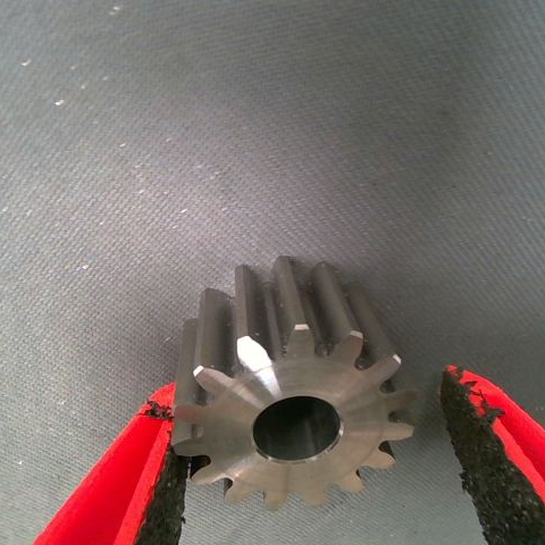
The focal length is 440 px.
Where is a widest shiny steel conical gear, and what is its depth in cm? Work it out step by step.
Position in the image: (319, 426)
Edge pixels: (177, 376), (389, 389)
Size in pixels = √((389 − 177)² + (389 − 376)²) = 212 px
Actual size ≈ 3.7 cm
Depth = focal length × actual size ÷ size in pixels = 440 × 3.7 ÷ 212 = 7.7 cm
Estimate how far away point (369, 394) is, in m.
0.073
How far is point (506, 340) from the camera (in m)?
0.104
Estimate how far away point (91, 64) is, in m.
0.069
